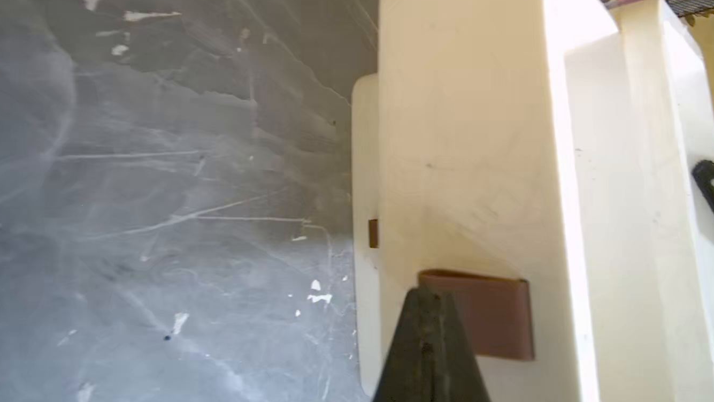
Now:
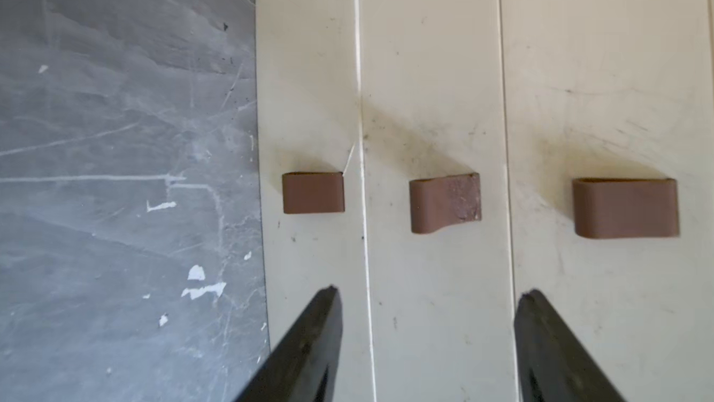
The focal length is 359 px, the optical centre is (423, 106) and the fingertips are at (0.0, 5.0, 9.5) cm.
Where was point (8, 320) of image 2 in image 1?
[232, 295]
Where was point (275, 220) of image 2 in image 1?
[363, 253]
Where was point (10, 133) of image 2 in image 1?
[238, 193]
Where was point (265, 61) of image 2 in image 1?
[357, 143]
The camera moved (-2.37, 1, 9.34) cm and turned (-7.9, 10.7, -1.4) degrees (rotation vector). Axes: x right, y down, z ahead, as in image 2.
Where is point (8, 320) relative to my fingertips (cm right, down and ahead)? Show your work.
Match in image 1: (232, 295)
Lens distortion: small
With the camera's turn undone = (232, 295) rotated by (7.9, -10.7, 1.4) degrees = (147, 249)
Parallax in x = 147 − 8 = 139 px
Pixels from centre = 147 − 423 = -276 px
Depth = (focal length × move right − pixels from centre × move ahead) ÷ parallax = (359 × (-2.37) − (-276) × 9.34) ÷ 139 = (-850.83 − (-2577.84)) ÷ 139 = 1727.01 ÷ 139 = 12.4 cm
Right of the camera ≈ -14.4 cm
Down from the camera ≈ 6.9 cm
Offset = (right, down, depth) − fingertips = (-14.4, 6.9, 12.4) − (0.0, 5.0, 9.5) = (-14.4, 1.9, 2.9) cm
Between the fingers? no
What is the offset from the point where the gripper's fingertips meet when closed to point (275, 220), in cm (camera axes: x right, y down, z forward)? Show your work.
Match in image 1: (363, 253)
Lens distortion: small, but non-square pixels can throw off triangulation
Depth ≈ 21.5 cm
Right of the camera ≈ -8.9 cm
Down from the camera ≈ 6.4 cm
Offset = (right, down, depth) − fingertips = (-8.9, 6.4, 21.5) − (0.0, 5.0, 9.5) = (-8.9, 1.4, 12.0) cm
Between the fingers? no
